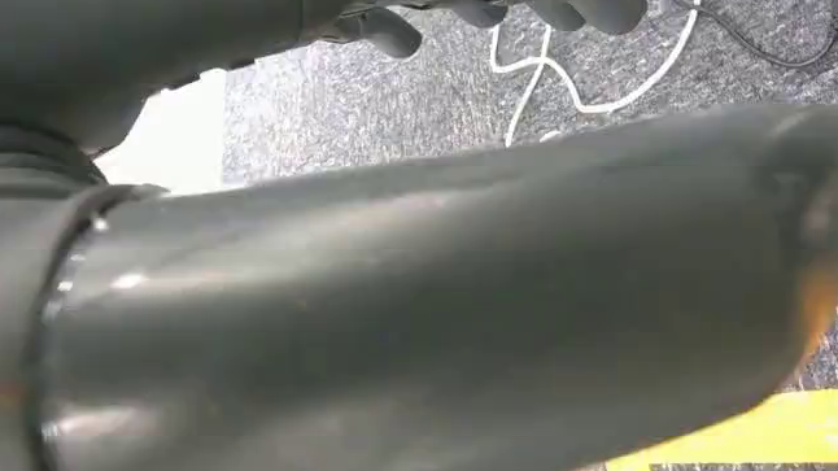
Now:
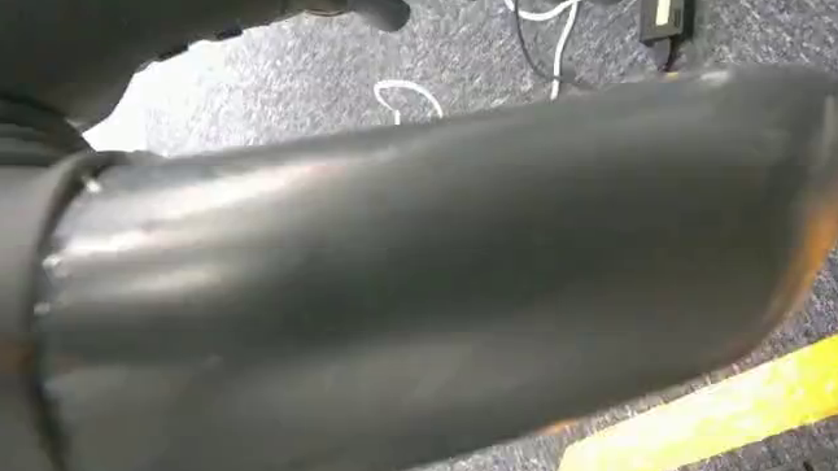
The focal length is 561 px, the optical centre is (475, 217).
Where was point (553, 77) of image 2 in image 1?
[691, 5]
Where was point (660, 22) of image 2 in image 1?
out of view
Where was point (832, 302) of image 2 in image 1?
out of view
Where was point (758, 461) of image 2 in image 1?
out of view
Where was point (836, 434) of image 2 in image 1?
out of view
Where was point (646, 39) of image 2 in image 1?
out of view
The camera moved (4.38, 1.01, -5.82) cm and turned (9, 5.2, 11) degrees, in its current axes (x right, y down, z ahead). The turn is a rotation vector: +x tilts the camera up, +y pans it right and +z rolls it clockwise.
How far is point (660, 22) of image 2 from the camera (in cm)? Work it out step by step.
Same point in image 1: out of view, so can't triangulate
Depth ≈ 62.6 cm
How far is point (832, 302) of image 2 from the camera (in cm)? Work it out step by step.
Same point in image 1: out of view, so can't triangulate
Depth ≈ 47.9 cm
